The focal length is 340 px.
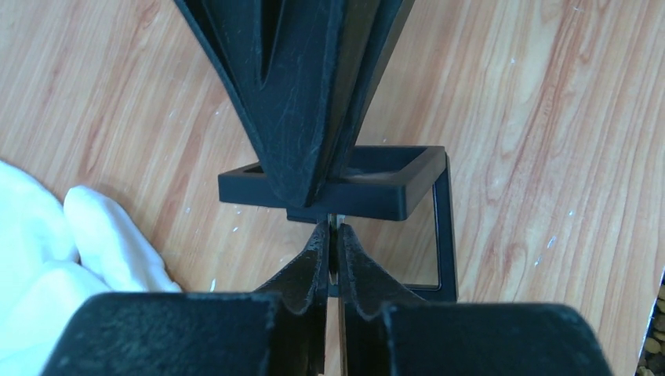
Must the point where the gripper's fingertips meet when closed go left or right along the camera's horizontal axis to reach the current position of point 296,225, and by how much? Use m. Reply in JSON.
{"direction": "left", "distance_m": 0.023}

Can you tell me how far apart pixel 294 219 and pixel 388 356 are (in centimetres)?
8.2

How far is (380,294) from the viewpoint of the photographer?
0.257 feet

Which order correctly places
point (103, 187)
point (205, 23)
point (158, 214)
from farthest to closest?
point (103, 187)
point (158, 214)
point (205, 23)

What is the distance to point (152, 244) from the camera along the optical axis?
231mm

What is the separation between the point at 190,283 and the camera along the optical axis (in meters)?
0.217

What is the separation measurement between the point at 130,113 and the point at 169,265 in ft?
0.409

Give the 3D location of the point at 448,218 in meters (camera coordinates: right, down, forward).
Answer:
(0.049, 0.013, 0.153)

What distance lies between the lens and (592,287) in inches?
5.94

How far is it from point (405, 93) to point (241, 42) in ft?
0.405

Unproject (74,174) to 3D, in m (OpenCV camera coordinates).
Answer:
(-0.211, -0.014, 0.267)

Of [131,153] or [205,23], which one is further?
[131,153]

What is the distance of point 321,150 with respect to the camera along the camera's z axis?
0.296 ft

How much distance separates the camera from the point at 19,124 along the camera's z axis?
299 millimetres

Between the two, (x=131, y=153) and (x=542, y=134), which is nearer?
(x=542, y=134)

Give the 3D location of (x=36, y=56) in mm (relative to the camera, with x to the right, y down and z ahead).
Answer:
(-278, -125, 309)

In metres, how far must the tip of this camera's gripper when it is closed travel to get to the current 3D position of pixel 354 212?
0.052

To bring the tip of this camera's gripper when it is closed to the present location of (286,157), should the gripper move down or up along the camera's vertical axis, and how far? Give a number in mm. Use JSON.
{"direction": "up", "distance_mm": 27}

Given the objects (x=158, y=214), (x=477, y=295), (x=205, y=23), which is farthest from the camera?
(x=158, y=214)

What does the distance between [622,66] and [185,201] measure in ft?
0.850

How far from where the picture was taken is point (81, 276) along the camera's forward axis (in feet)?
0.655

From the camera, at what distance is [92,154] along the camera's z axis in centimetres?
26.5

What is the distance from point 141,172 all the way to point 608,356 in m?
0.292

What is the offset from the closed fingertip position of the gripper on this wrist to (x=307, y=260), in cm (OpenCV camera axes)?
(-0.8, 0.3, -4.8)

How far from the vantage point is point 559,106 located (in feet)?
0.550

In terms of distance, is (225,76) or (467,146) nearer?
(225,76)

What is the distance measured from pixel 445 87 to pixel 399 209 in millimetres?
121
